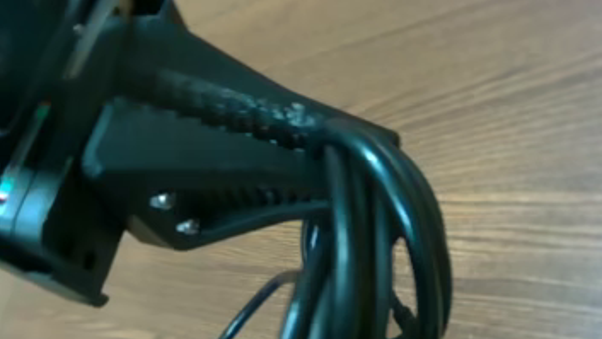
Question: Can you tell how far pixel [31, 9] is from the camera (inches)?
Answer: The range from the camera to pixel [31, 9] is 4.3in.

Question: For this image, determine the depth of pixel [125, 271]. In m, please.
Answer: Measured from the camera, pixel [125, 271] is 0.734m away.

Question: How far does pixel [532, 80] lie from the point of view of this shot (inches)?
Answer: The range from the camera to pixel [532, 80] is 18.9in.

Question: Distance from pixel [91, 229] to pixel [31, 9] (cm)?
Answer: Measured in 3D, the distance from pixel [31, 9] to pixel [91, 229] is 6.6cm.

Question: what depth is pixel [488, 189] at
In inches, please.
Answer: Pixel [488, 189] has a depth from the camera of 17.9in.

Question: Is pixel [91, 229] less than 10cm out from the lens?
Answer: No

